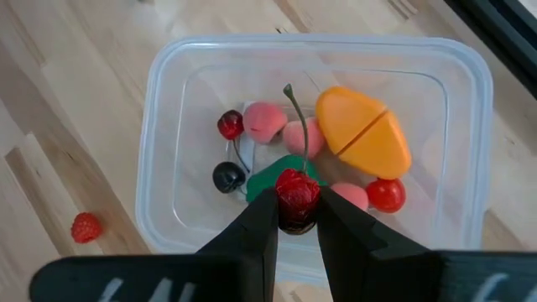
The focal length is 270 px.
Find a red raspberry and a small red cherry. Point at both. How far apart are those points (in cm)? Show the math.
Red raspberry: at (86, 229), depth ≈ 24.2 cm
Small red cherry: at (297, 188), depth ≈ 10.1 cm
Offset in the image plane ≈ 18.5 cm
Depth offset = 24.2 - 10.1 = 14.1 cm
Total distance = sqrt(offset in the image plane^2 + depth offset^2) = sqrt(18.5^2 + 14.1^2) = 23.3 cm
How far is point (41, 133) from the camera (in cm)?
27.6
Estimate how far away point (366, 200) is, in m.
0.188
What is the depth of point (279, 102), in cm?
22.6
